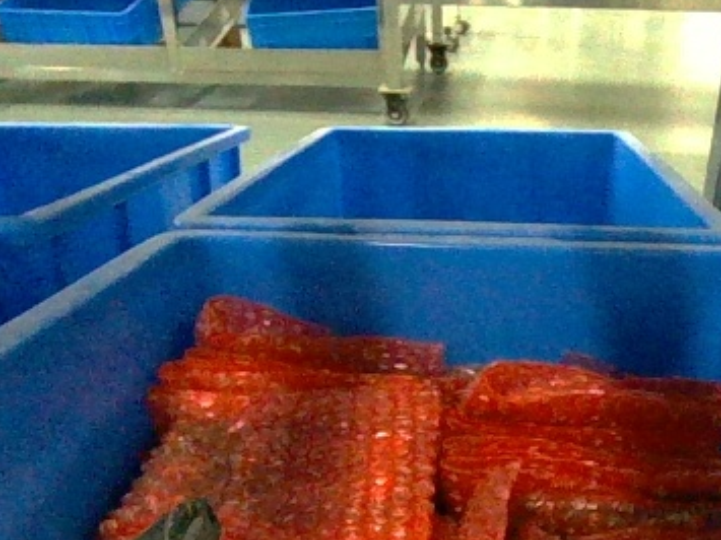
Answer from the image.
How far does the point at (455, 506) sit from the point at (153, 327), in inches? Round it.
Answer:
7
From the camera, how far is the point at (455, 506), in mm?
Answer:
343
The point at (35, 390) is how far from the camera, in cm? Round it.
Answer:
33
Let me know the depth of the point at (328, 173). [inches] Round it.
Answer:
34
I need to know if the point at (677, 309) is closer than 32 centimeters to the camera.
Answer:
No.
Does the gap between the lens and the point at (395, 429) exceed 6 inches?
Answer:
Yes.
